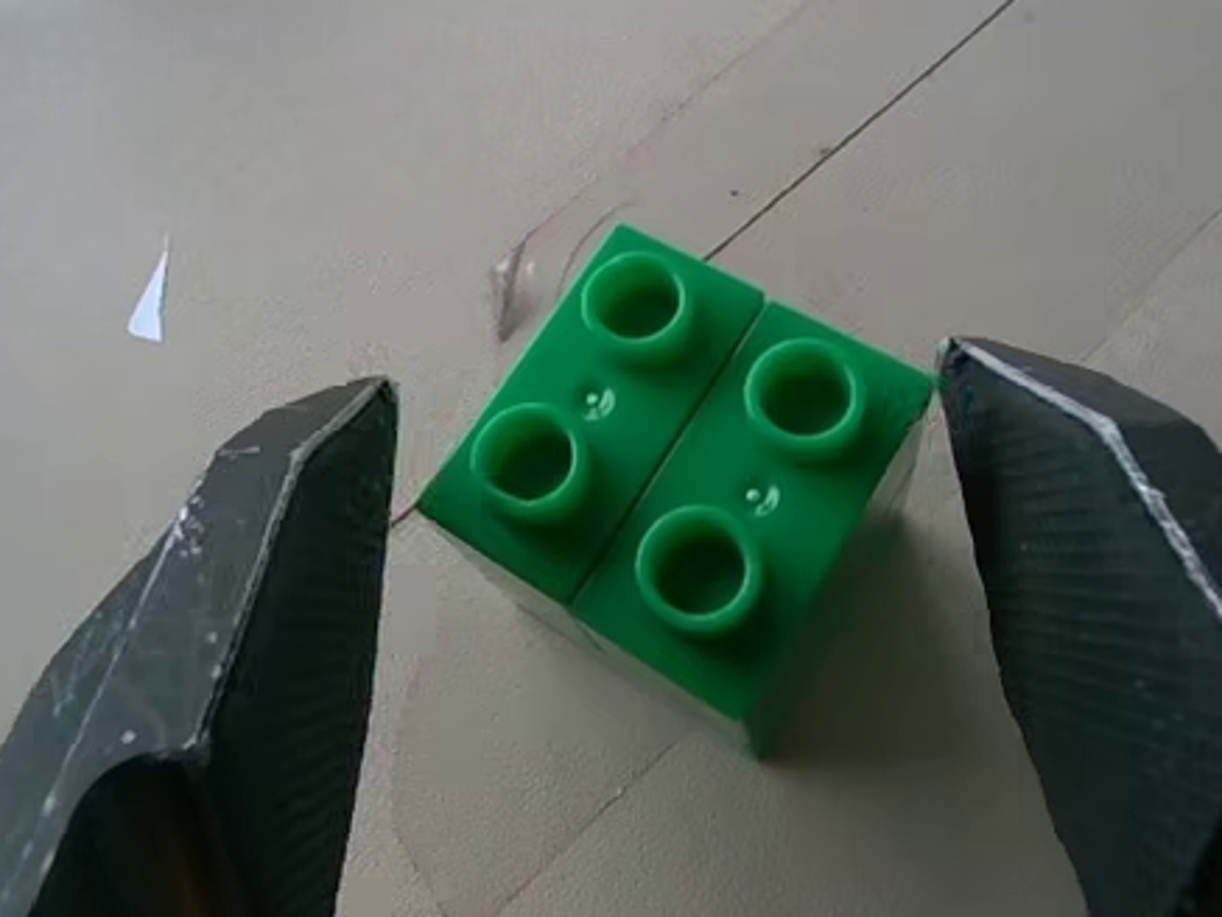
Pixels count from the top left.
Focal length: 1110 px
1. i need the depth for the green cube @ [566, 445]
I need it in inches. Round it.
approx. 4in
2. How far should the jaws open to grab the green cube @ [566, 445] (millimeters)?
approx. 16mm
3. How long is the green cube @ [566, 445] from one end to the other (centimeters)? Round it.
approx. 3cm
